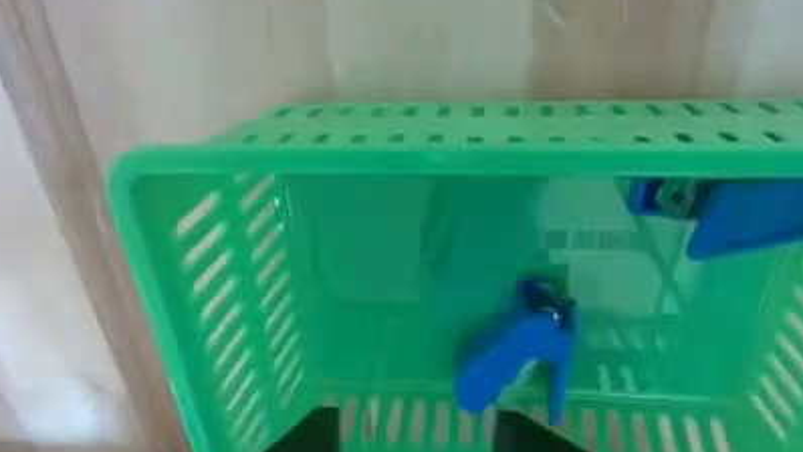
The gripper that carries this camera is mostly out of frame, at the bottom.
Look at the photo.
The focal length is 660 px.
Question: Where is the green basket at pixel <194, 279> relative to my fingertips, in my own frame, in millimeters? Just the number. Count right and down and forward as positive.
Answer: (-43, -18, 32)

